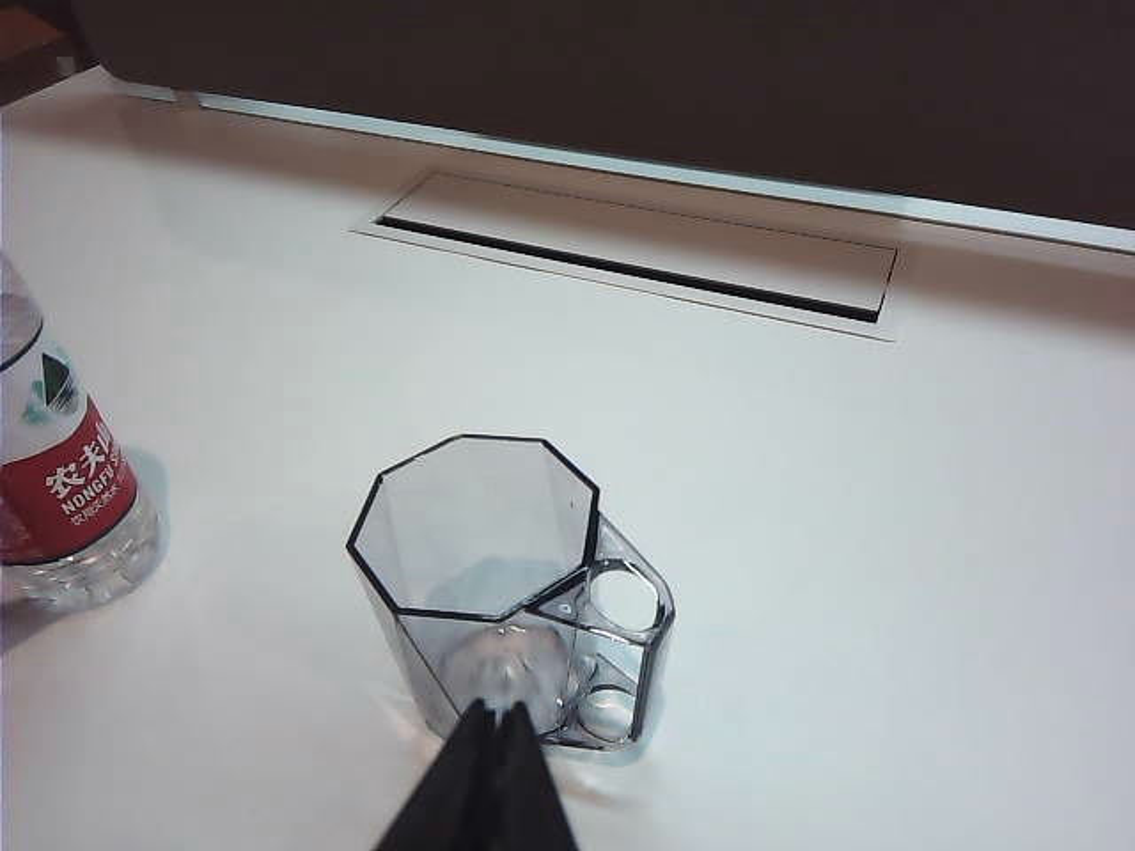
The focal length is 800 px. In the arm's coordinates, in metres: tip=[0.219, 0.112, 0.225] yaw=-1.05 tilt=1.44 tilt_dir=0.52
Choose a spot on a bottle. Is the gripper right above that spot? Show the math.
Bottle: at (80, 530)
Going straight down, the gripper lands: below the image
Error right in the image: about -0.203 m
Error up in the image: about 0.177 m
Image right, in the arm's axes = (cos(yaw), sin(yaw)) = (cos(-1.05), sin(-1.05)) = (0.498, -0.867)
Image up, in the arm's axes = (-sin(yaw), cos(yaw)) = (0.867, 0.498)
Move = error right * image right + error up * image up = -0.203 * (0.498, -0.867) + 0.177 * (0.867, 0.498) = (0.052, 0.264) m
Goal = tip + move = (0.219, 0.112) + (0.052, 0.264) = (0.271, 0.376) m
Length of the move = sqrt(0.052^2 + 0.264^2) = 0.269 m
Lined up (within 0.02 m)? 0.269 >= 0.02, so no
